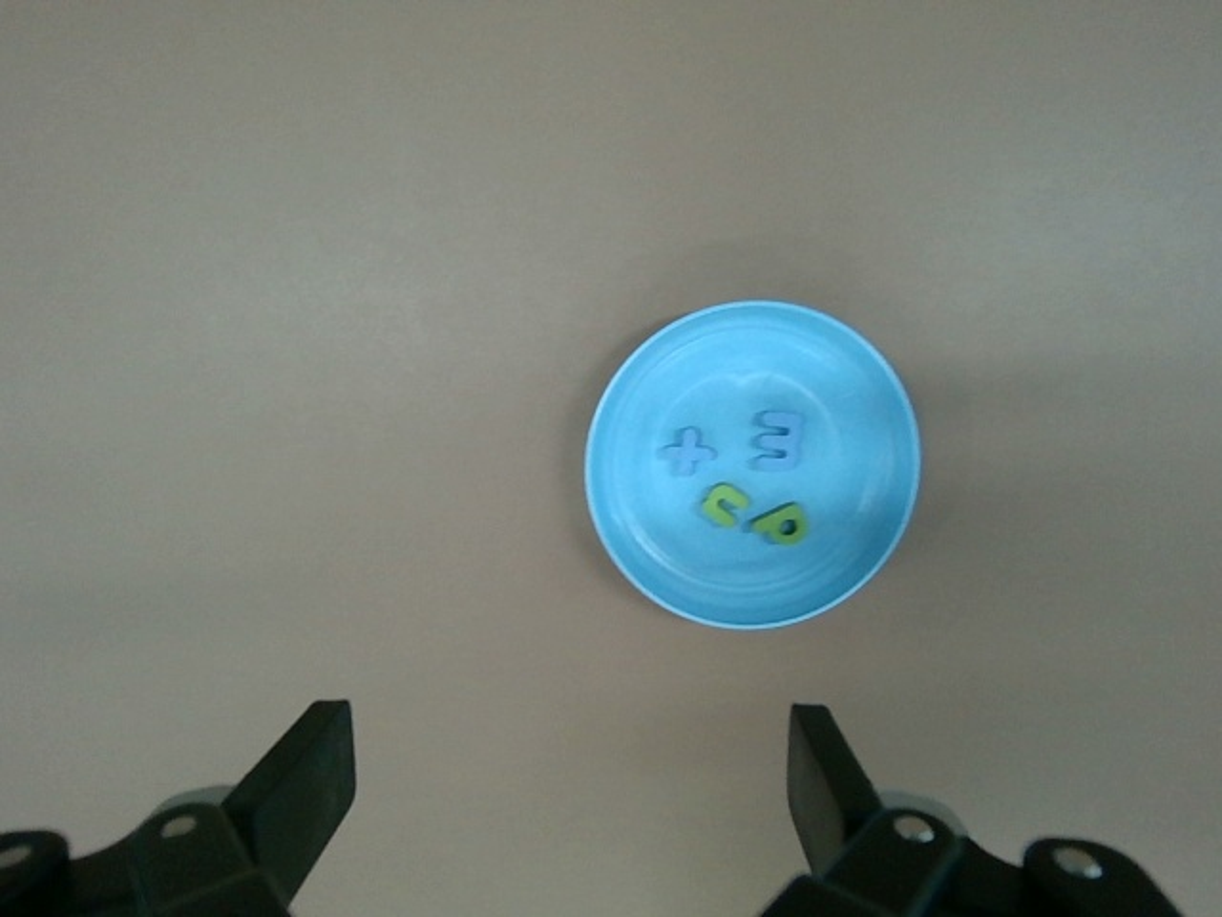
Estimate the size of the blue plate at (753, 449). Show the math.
Physical size ≈ 19.9 cm
Edge pixels: (587, 465), (919, 465)
Apparent size = 919 − 587 = 332 px
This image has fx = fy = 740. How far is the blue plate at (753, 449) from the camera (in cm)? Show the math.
Distance = focal length × physical size ÷ apparent size = 740 × 19.9 ÷ 332 = 44.4 cm
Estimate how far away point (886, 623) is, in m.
0.488
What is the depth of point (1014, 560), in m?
0.480
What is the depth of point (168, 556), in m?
0.481
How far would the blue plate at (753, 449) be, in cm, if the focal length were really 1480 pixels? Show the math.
Distance = focal length × physical size ÷ apparent size = 1480 × 19.9 ÷ 332 = 88.7 cm
